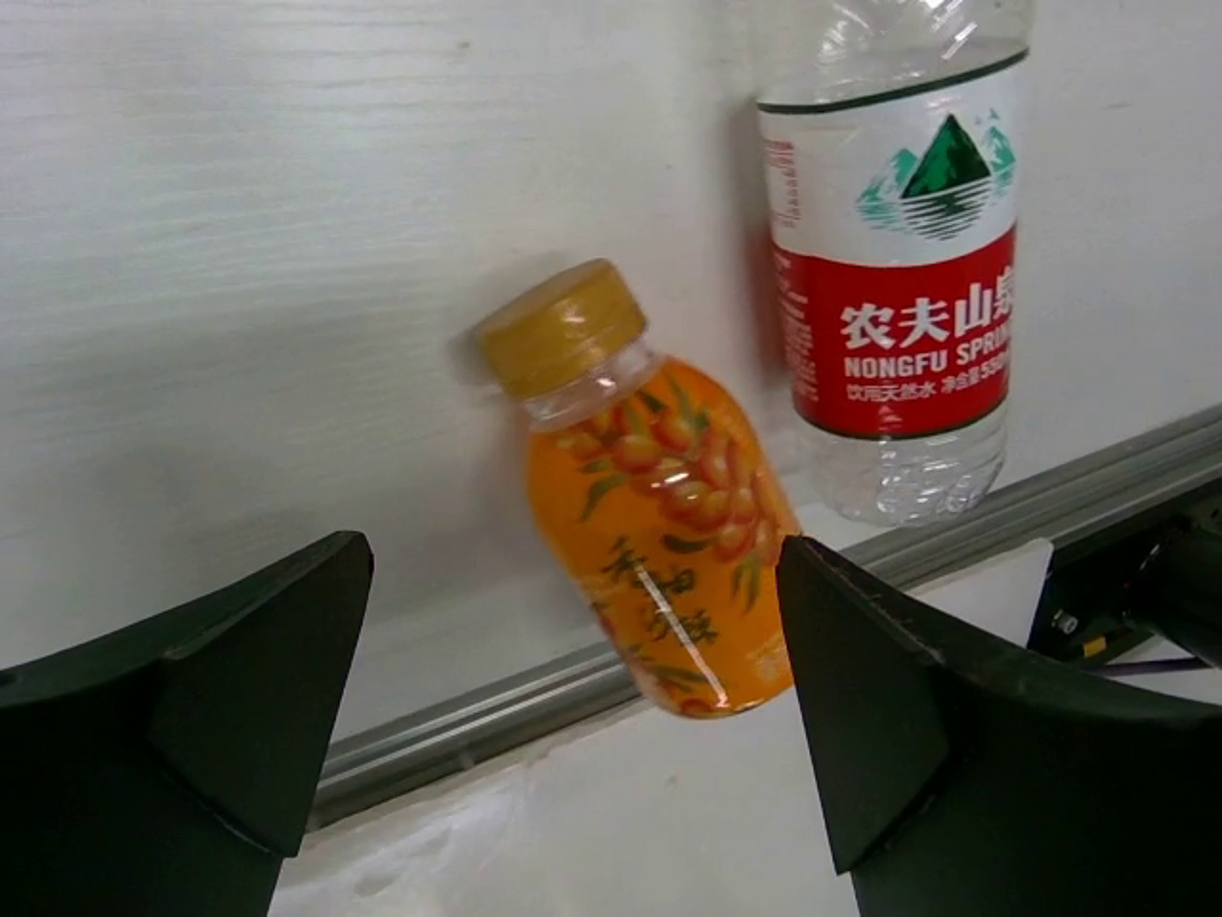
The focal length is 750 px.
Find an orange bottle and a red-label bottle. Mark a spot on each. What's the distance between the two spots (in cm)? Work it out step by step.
Orange bottle: at (650, 497), depth ≈ 17.1 cm
Red-label bottle: at (896, 287), depth ≈ 18.7 cm
Gap in the image plane ≈ 8.2 cm
Depth gap = 18.7 - 17.1 = 1.6 cm
Total distance = √(gap in the image plane² + depth gap²) = √(8.2² + 1.6²) = 8.4 cm
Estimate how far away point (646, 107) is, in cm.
19.2
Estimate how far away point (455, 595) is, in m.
0.226
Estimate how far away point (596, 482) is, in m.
0.172
